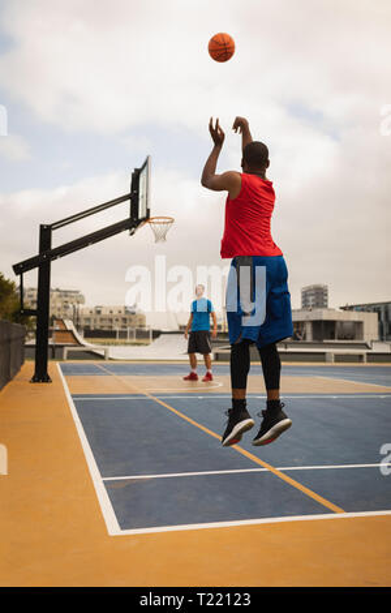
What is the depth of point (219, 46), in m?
4.094
